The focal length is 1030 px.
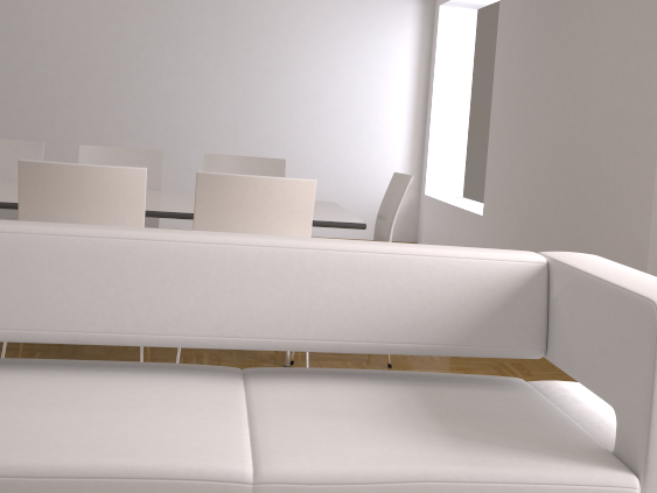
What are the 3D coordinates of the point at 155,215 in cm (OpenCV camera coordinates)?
(-74, -14, 453)

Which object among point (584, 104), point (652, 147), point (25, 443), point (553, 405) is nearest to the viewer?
point (25, 443)

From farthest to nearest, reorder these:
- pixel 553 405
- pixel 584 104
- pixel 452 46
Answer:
pixel 452 46
pixel 584 104
pixel 553 405

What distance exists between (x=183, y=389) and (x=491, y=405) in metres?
0.71

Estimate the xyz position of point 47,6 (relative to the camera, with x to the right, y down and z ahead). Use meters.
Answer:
(-2.70, -2.32, 10.13)

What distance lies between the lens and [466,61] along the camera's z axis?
10.4m

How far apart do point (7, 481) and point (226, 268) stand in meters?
0.79

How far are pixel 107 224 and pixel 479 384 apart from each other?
2006 millimetres

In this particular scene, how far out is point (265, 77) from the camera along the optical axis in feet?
34.2

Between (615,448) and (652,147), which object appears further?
(652,147)

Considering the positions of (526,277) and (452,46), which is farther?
(452,46)

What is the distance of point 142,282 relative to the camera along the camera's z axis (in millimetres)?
2480

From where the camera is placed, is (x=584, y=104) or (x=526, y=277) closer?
(x=526, y=277)

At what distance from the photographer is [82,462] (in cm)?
189

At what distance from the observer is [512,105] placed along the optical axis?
297 inches

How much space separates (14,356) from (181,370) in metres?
2.52

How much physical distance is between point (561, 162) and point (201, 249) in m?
4.30

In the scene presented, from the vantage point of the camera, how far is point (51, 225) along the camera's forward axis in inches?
99.0

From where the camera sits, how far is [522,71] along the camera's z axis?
7.34 meters

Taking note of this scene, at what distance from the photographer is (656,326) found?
198cm

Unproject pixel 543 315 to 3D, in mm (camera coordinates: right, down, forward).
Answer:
(541, 174, 2590)

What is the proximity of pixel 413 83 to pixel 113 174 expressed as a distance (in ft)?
22.6

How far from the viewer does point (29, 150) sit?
602 cm
